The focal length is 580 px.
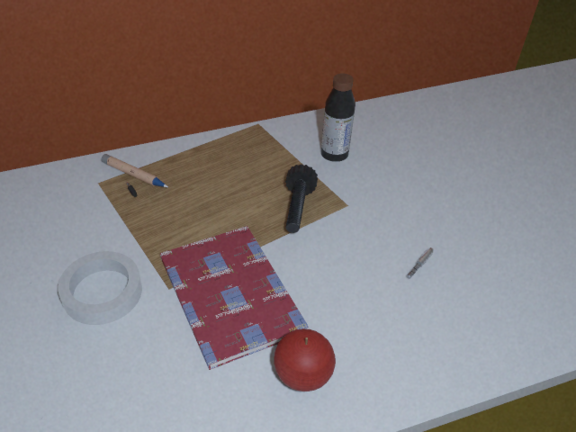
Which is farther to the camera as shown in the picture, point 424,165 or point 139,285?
point 424,165

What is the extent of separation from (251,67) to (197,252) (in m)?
0.704

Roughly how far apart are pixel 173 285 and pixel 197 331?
0.282ft

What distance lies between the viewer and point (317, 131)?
102.9cm

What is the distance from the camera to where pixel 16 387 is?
65.2cm

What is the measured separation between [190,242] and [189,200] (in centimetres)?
9.0

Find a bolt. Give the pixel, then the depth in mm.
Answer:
[300, 187], 870 mm

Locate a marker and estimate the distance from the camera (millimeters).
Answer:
(132, 170), 914 millimeters

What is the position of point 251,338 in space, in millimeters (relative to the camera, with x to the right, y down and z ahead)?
(-44, 148, 700)

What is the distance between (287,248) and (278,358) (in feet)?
0.703

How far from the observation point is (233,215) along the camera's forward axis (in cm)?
86.9

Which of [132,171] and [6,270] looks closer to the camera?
[6,270]

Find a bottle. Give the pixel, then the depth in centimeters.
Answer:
(338, 119), 91.2 centimeters

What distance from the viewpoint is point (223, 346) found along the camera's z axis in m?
0.691

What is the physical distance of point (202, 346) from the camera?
68.9cm

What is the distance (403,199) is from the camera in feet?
2.983

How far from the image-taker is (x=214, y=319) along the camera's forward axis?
71.8cm

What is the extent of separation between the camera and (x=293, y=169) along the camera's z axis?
88.5cm

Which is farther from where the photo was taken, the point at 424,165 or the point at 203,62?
the point at 203,62

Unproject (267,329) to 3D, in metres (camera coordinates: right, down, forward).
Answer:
(-0.025, 0.139, 0.710)
